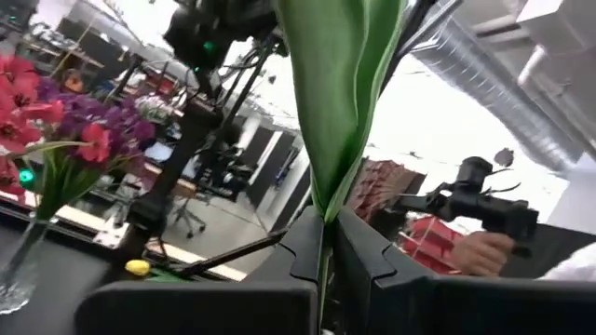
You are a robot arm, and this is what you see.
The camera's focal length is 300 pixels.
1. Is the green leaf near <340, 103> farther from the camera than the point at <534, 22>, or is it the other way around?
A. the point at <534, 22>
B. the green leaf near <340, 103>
A
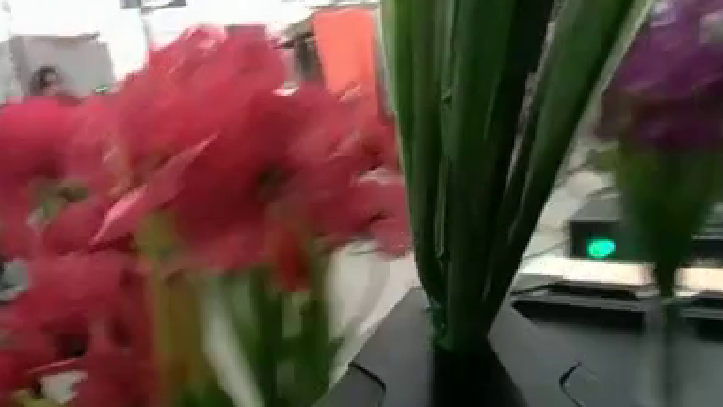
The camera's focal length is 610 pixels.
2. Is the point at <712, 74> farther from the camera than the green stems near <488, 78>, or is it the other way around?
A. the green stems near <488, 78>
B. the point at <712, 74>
B
